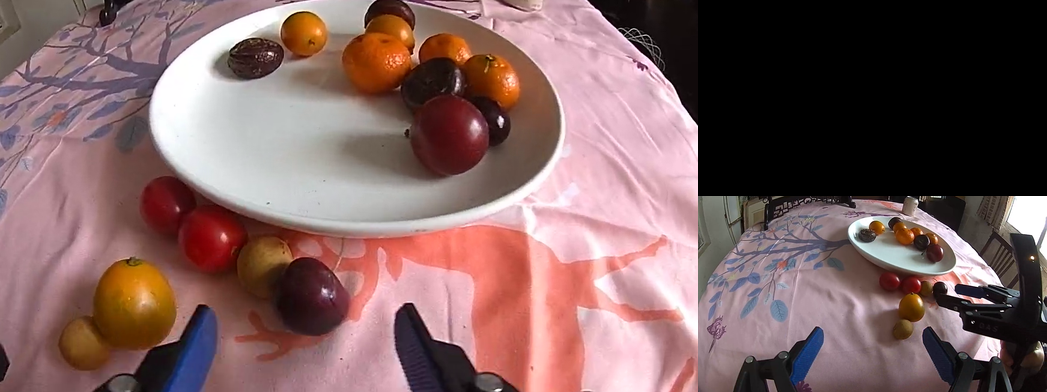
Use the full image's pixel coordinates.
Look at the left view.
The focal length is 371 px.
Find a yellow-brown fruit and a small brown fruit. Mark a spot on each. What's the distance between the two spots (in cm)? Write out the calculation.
Yellow-brown fruit: at (264, 263), depth ≈ 14.5 cm
Small brown fruit: at (83, 343), depth ≈ 12.6 cm
Gap in the image plane ≈ 8.3 cm
Depth gap = 14.5 - 12.6 = 1.9 cm
Distance = √(gap in the image plane² + depth gap²) = √(8.3² + 1.9²) = 8.5 cm
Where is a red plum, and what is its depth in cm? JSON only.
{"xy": [449, 135], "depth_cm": 16.1}
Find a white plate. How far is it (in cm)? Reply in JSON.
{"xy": [250, 139], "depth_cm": 21.4}
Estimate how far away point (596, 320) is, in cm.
12.7
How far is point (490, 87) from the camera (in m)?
0.188
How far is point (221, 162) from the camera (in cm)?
19.6
